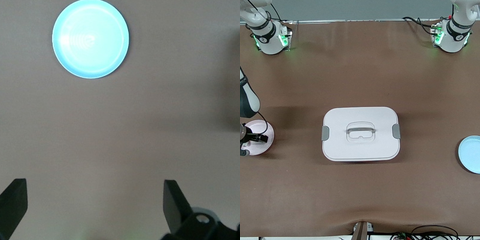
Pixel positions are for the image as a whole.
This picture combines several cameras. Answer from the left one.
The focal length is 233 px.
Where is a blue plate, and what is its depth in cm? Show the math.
Pixel: (90, 39)
Edges: (51, 38), (129, 38)
Size in the image = 129 - 51 = 78 px
Physical size ≈ 18.8 cm
Depth = focal length * physical size / size in the image = 233 * 18.8 / 78 = 56.2 cm
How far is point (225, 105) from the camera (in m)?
0.581
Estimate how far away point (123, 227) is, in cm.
67.0
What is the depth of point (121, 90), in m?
0.591
